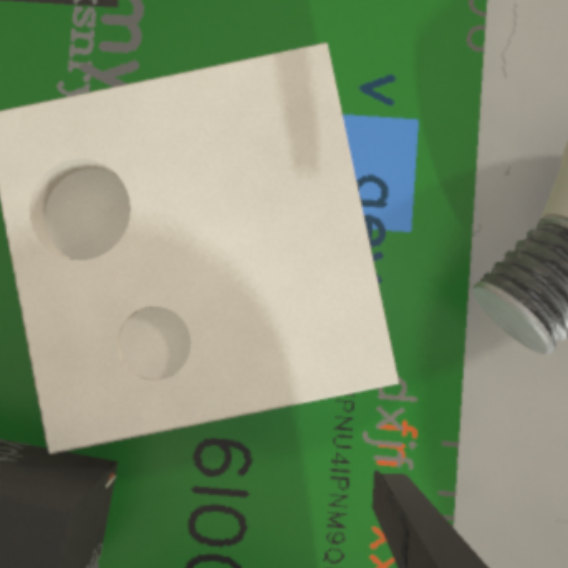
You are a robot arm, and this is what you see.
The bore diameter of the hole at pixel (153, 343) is 19 millimetres.
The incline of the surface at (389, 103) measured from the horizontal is 0 deg.
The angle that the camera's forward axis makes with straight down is 2 deg.
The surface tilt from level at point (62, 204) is 0 deg.
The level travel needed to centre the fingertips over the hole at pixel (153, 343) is 29 millimetres.
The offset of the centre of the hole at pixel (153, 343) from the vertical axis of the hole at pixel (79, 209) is 40 millimetres.
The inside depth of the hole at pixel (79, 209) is 11 millimetres.
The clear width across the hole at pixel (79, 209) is 27 millimetres.
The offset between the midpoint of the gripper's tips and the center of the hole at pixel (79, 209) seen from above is 69 millimetres.
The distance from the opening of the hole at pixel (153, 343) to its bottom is 3 millimetres.
